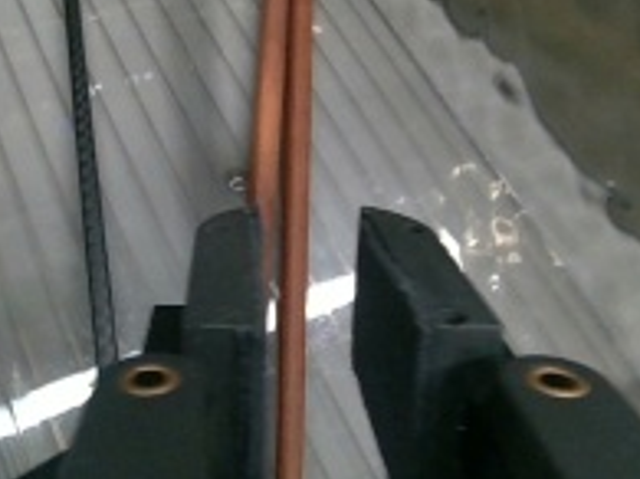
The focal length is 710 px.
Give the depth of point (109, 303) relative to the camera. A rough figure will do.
17 cm
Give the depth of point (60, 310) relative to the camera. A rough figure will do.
17 cm
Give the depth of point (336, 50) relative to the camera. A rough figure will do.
23 cm
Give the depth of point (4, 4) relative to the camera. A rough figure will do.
21 cm
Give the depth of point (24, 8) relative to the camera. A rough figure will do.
21 cm
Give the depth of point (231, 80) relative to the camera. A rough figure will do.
22 cm
